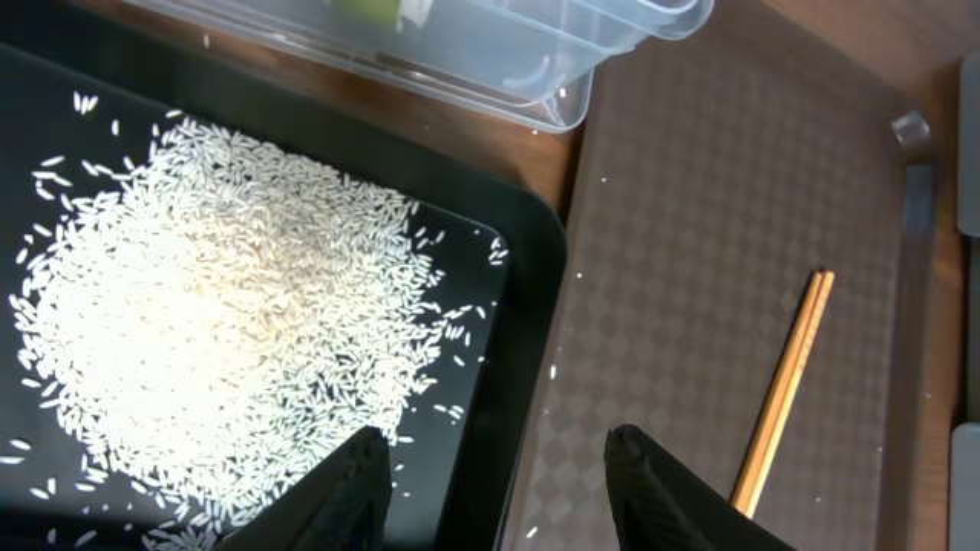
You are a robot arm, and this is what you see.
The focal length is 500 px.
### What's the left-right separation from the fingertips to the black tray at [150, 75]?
The off-center distance of the black tray from the gripper centerline is 5.1 inches left.

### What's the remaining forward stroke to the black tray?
Along where the gripper points, the separation between its tips and the black tray is 5.1 inches.

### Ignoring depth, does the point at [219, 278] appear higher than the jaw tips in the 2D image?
Yes.

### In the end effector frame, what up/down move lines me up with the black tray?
In the wrist view, the vertical jog that puts the tool tip in line with the black tray is 2.3 inches up.

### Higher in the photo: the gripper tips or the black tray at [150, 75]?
In the photo, the black tray at [150, 75] appears higher than the gripper tips.

